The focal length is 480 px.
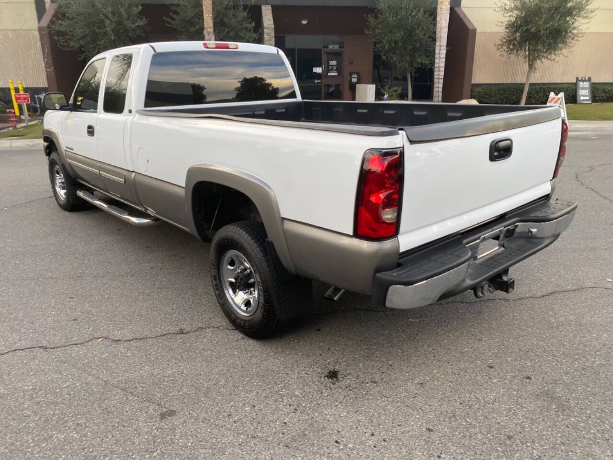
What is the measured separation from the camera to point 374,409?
2629 mm

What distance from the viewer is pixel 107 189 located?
195 inches

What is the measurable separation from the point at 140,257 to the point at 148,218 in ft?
2.08

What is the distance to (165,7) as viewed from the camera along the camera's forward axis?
20156 mm

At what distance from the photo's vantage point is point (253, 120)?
304 cm

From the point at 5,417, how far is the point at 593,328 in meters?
3.73

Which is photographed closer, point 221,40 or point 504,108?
point 504,108

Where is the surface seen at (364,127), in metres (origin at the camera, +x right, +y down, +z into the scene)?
(0.30, -0.54, 2.52)

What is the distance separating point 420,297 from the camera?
2504mm

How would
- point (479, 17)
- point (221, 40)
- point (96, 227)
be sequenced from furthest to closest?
point (479, 17) > point (221, 40) > point (96, 227)

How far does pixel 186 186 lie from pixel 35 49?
2162 cm

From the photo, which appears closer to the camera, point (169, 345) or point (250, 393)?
point (250, 393)

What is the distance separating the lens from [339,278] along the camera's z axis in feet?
8.63

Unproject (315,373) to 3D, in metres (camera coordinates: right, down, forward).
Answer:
(0.06, 0.89, 2.98)

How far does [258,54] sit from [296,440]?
3863mm

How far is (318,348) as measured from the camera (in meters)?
3.26

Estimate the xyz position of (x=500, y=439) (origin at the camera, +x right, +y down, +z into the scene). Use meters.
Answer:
(0.96, 1.04, 2.38)

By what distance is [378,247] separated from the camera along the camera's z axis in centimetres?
245

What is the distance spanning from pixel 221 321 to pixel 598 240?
403 centimetres

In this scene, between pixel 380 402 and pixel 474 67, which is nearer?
pixel 380 402

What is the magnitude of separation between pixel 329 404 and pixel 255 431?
443mm

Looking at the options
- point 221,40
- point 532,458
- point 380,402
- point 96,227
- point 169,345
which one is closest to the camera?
point 532,458

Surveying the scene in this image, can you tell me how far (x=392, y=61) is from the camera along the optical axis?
20594 mm
